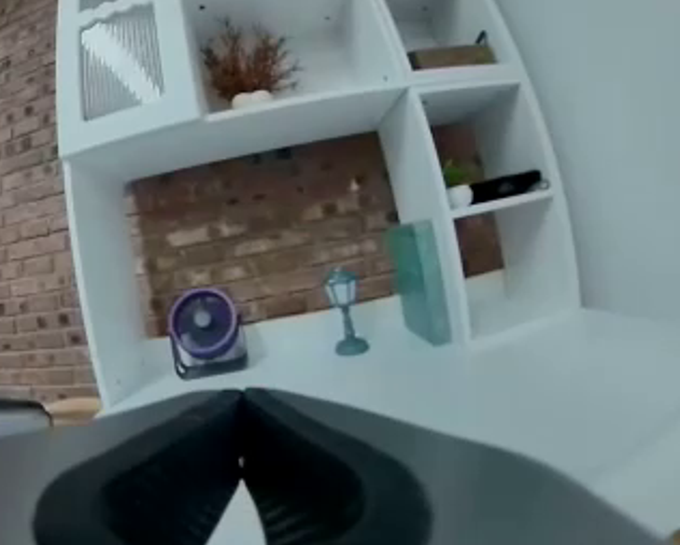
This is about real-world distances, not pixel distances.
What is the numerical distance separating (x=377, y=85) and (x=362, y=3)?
232mm

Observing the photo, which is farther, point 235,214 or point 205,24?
point 235,214

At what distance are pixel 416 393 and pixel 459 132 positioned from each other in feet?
2.32

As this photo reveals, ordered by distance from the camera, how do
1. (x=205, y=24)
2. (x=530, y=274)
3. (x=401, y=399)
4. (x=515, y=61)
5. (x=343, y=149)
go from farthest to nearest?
1. (x=343, y=149)
2. (x=530, y=274)
3. (x=515, y=61)
4. (x=205, y=24)
5. (x=401, y=399)

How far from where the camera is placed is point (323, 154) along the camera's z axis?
85.7cm

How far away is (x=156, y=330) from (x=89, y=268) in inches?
13.32

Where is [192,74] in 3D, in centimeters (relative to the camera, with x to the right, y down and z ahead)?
(-25.6, -36.5, 48.2)

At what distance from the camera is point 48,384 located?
0.73 metres

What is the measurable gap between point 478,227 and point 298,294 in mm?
559

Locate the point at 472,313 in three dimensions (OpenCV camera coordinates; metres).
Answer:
(0.311, 0.098, 0.783)

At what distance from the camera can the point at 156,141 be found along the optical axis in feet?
1.69

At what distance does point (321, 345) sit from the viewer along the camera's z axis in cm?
78.9

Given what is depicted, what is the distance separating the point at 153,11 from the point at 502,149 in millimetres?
846

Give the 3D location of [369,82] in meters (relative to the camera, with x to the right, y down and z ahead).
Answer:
(0.087, -0.436, 0.698)

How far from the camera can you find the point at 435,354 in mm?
640

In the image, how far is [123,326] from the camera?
2.022ft

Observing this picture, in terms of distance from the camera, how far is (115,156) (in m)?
0.52

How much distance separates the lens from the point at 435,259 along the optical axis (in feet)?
2.15

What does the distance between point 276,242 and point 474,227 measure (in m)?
0.57

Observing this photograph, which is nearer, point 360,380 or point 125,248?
point 360,380

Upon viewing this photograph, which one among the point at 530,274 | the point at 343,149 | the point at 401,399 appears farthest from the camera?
the point at 343,149

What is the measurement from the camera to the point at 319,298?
882 millimetres

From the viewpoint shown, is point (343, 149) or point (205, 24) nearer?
point (205, 24)
